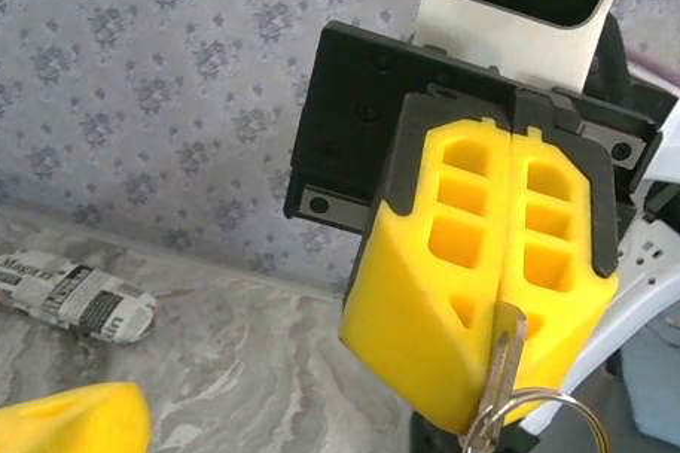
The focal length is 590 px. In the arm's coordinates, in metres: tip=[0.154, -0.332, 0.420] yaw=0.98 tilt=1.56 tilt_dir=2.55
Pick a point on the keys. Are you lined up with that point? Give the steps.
Keys: pixel (505, 352)
Going straight down, the gripper lands: below the image
Gap right in the image ~ 0.008 m
Gap up in the image ~ 0.006 m
Image right, in the arm's axes = (cos(yaw), sin(yaw)) = (cos(0.98), sin(0.98)) = (0.557, 0.830)
Image up, in the arm's axes = (-sin(yaw), cos(yaw)) = (-0.830, 0.557)
Move = gap right * image right + gap up * image up = 0.008 * (0.557, 0.830) + 0.006 * (-0.830, 0.557) = (-0.001, 0.010) m
New position = tip + move = (0.154, -0.332) + (-0.001, 0.010) = (0.153, -0.322) m
Distance to move = sqrt((-0.001)**2 + 0.010**2) = 0.010 m
Lined up (within 0.02 m)? 0.010 < 0.02, so yes
